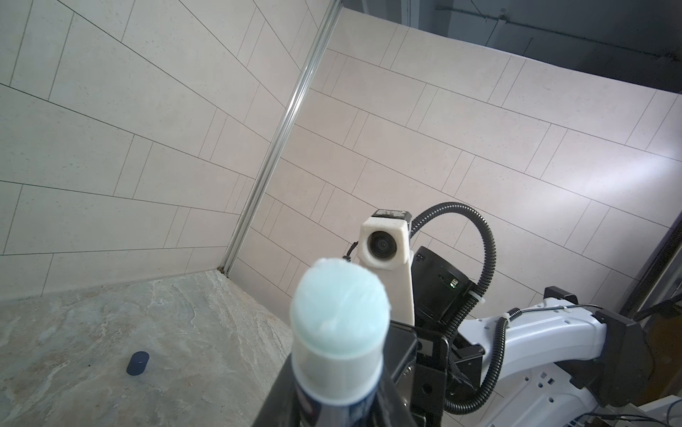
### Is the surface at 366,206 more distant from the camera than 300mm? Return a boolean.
True

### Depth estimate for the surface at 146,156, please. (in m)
0.525m

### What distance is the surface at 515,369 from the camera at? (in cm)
27.9cm

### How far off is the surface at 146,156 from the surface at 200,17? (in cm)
29.8cm

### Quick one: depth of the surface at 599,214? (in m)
0.572m

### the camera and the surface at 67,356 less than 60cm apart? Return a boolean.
True

